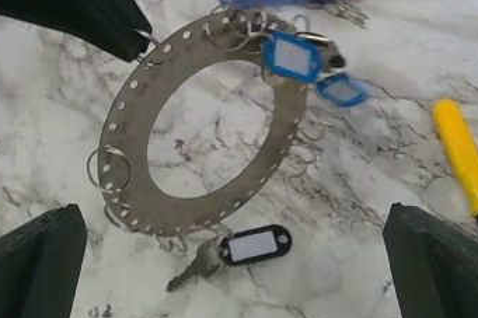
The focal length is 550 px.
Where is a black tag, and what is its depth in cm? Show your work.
Position in the image: (264, 243)
Endpoints: (222, 253), (290, 237)
Apparent size = sqrt((290 - 222)**2 + (253 - 237)**2) = 70 px
Real size ~ 4.7 cm
Depth = focal length * real size / apparent size = 550 * 4.7 / 70 = 36.9 cm
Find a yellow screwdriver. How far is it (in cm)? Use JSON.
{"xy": [453, 130], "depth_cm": 34.6}
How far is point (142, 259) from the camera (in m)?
0.399
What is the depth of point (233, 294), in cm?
36.3
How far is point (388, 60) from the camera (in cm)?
40.4
